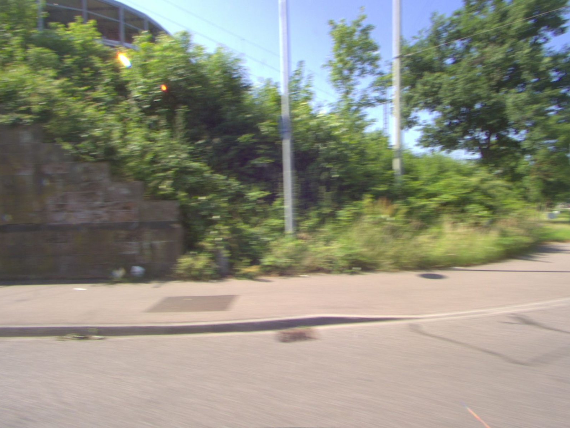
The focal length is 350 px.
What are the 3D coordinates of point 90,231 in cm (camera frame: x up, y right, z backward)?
(-37, -430, -787)

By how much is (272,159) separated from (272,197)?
3.66 ft

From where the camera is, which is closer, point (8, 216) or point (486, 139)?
point (8, 216)

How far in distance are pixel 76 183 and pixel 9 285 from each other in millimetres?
2550

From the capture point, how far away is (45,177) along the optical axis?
8.01m

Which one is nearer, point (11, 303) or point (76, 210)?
point (11, 303)

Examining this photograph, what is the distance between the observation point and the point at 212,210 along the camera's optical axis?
8359 mm

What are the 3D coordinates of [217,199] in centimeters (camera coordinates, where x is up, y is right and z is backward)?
(35, -170, -891)

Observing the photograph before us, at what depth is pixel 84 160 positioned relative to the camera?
793cm

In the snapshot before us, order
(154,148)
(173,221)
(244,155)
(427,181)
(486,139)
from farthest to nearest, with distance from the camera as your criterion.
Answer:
(486,139)
(427,181)
(244,155)
(154,148)
(173,221)

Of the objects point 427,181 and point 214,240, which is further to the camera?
point 427,181

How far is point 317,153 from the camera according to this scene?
35.1 feet

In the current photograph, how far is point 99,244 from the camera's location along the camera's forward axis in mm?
7847

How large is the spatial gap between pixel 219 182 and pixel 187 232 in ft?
5.75

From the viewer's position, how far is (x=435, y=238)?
382 inches

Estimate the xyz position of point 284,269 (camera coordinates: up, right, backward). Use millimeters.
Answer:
(-1152, -12, -7600)

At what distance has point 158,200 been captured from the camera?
807cm

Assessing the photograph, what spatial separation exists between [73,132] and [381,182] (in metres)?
8.37

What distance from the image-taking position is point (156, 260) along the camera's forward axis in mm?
7752

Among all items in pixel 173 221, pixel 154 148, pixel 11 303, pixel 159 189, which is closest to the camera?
pixel 11 303

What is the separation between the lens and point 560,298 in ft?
19.5

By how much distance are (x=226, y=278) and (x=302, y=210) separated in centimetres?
296

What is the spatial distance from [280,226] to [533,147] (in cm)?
2471
